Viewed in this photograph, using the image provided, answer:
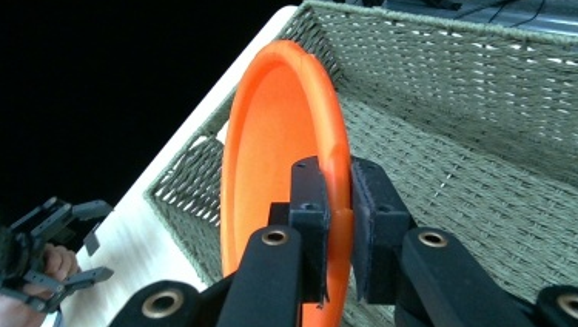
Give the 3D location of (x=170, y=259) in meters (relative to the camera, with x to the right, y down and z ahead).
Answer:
(-0.154, 0.125, 0.443)

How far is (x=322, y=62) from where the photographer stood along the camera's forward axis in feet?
1.292

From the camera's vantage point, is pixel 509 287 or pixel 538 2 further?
pixel 538 2

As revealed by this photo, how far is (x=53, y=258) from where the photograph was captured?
0.428 meters

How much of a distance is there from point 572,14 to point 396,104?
1.196 metres

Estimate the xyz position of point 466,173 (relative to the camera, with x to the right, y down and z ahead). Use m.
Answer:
(0.160, 0.009, 0.295)

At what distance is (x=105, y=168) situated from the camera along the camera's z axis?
1106 millimetres

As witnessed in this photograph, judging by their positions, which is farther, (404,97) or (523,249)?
(404,97)

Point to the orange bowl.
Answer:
(282,151)

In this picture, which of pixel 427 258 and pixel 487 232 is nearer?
pixel 427 258

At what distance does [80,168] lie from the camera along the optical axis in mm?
1056

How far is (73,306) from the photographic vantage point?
501 millimetres

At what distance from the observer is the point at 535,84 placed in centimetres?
22.9

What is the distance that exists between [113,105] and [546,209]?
1.111 meters

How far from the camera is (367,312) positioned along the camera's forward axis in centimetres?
28.0

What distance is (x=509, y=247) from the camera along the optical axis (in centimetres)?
25.4

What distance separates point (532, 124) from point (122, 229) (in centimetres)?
54.4

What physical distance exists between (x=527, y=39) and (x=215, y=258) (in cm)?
29.0
